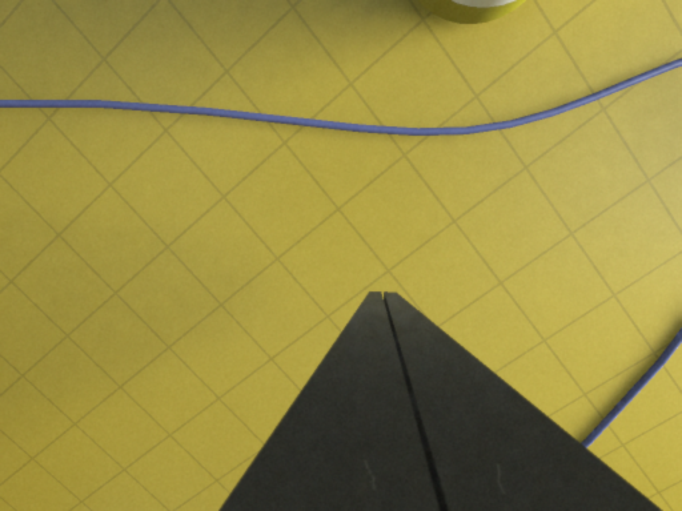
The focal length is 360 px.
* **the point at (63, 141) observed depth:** 157 mm
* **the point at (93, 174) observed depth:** 160 mm
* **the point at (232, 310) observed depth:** 172 mm
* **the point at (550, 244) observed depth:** 159 mm
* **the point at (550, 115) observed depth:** 144 mm
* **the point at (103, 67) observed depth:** 149 mm
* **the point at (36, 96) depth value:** 153 mm
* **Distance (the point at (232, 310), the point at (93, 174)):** 87 mm
